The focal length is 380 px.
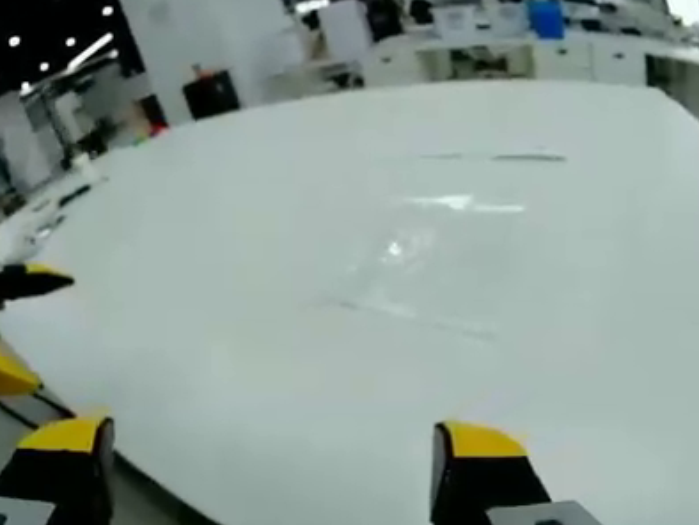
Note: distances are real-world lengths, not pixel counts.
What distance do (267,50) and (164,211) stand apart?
2555 millimetres

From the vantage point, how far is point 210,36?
7.468ft

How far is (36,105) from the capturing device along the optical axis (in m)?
3.30

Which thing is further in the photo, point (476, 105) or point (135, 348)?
point (476, 105)

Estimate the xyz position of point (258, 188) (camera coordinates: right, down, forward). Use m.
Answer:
(-0.160, -0.130, 0.641)

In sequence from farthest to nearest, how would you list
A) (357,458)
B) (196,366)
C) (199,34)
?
(199,34) → (196,366) → (357,458)

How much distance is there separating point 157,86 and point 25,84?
2.77m

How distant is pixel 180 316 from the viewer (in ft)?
1.26

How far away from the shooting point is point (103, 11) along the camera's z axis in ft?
10.22

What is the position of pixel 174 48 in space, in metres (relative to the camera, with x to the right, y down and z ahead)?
(-1.303, -1.696, 2.368)

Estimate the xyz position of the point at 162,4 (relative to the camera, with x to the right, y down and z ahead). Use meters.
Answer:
(-1.354, -2.031, 2.144)

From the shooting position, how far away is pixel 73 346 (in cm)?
36.5

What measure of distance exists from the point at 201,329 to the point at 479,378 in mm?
272

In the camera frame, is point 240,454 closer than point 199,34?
Yes

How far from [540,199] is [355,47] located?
89.91 inches

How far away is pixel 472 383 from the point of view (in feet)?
0.85

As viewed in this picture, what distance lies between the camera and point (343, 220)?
48.8 cm

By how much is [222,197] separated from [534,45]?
2278 mm

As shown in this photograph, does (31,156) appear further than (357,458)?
Yes

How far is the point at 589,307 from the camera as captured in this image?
285mm

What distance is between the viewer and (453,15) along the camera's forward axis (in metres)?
2.02

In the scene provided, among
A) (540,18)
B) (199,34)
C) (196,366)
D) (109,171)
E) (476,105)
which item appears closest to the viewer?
(196,366)

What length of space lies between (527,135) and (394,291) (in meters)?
0.46
